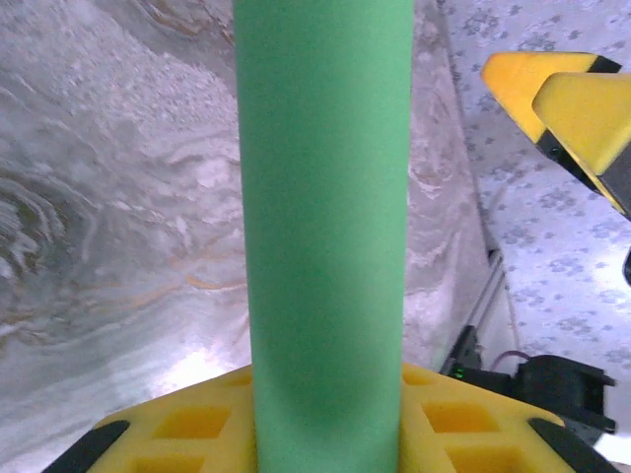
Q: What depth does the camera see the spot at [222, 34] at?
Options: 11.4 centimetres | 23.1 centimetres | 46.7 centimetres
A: 23.1 centimetres
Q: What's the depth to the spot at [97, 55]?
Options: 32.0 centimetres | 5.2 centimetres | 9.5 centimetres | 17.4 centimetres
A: 17.4 centimetres
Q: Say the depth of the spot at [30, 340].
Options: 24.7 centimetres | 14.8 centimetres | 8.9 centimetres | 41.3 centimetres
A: 14.8 centimetres
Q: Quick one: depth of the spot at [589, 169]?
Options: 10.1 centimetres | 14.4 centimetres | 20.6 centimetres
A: 14.4 centimetres
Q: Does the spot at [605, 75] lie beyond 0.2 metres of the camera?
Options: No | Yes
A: No
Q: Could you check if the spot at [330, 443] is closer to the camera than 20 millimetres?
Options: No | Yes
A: No
